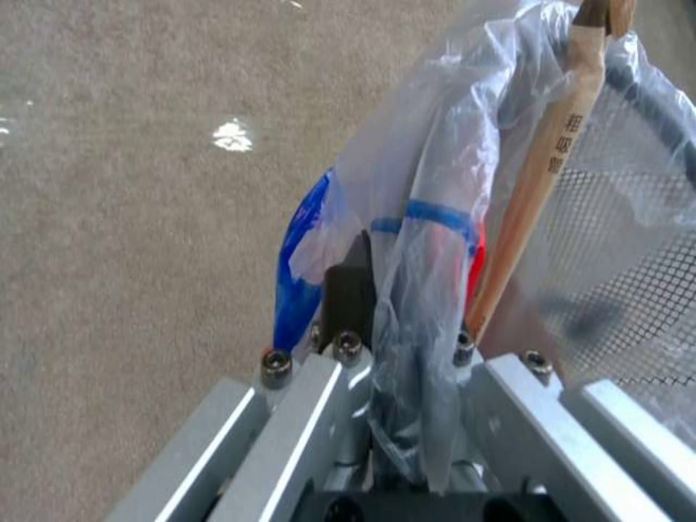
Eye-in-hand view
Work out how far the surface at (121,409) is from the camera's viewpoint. roughly 354 mm
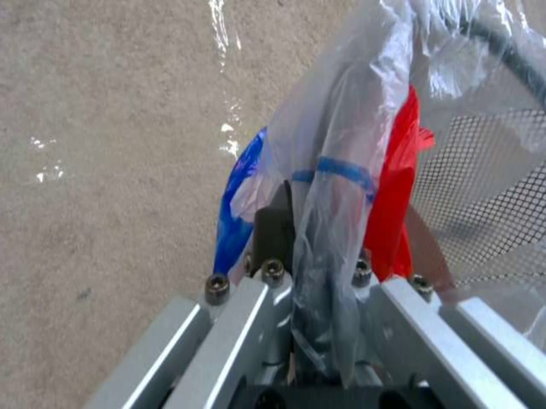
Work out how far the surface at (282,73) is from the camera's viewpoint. roughly 495 mm
